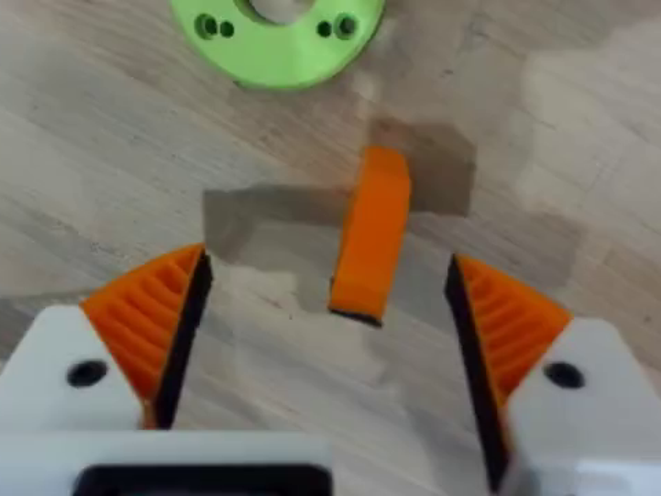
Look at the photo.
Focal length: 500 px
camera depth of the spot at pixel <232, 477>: 103 mm.
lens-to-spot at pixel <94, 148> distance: 252 mm.
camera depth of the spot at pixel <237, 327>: 287 mm.
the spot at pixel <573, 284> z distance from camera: 261 mm.
